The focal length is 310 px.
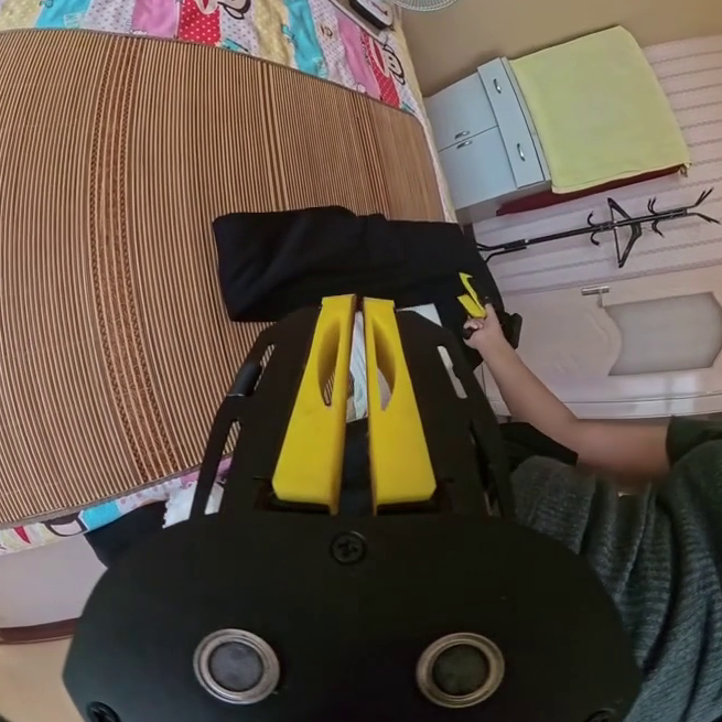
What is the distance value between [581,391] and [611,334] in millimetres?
526

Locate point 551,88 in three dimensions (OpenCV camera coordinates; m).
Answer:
(1.214, -1.621, 1.189)

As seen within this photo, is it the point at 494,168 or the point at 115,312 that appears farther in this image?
the point at 494,168

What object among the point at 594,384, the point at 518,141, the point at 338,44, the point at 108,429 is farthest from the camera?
the point at 594,384

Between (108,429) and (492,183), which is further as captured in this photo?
(492,183)

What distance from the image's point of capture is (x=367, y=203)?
647 mm

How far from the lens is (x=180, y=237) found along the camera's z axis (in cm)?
38.8

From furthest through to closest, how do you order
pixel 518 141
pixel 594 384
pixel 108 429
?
pixel 594 384
pixel 518 141
pixel 108 429

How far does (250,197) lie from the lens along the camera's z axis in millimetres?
458

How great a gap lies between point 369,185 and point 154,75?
0.52 m

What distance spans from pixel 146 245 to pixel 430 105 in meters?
2.25

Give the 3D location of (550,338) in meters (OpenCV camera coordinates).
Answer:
(1.475, -0.124, 2.149)

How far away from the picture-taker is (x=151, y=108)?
1.031 ft

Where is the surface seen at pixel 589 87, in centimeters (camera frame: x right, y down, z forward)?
(141.4, -156.5, 104.9)

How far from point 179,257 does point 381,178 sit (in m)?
0.54

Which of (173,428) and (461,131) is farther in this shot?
(461,131)

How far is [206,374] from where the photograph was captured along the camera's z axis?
1.405ft

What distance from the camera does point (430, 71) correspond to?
1.48m

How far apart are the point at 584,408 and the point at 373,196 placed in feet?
8.10

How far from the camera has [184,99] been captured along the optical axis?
35.0 centimetres

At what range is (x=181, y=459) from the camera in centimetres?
40.1

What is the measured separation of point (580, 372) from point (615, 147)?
1.63 meters

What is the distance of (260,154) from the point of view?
462 mm
